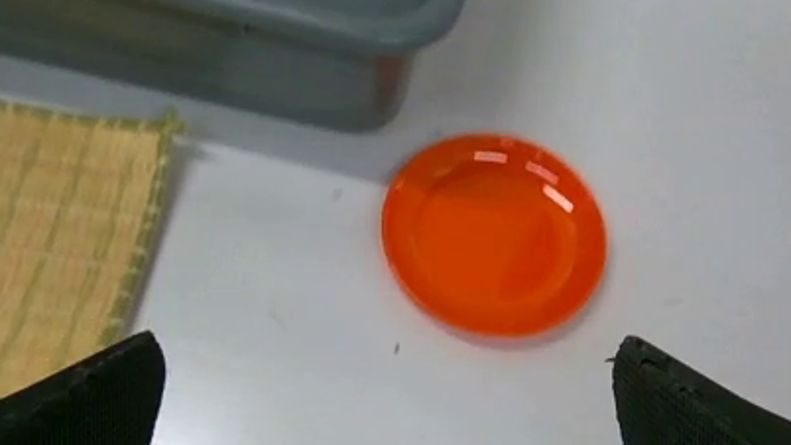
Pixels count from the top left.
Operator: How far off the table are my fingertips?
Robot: ~32.4 centimeters.
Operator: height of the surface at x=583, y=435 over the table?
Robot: ~0.0 centimeters.
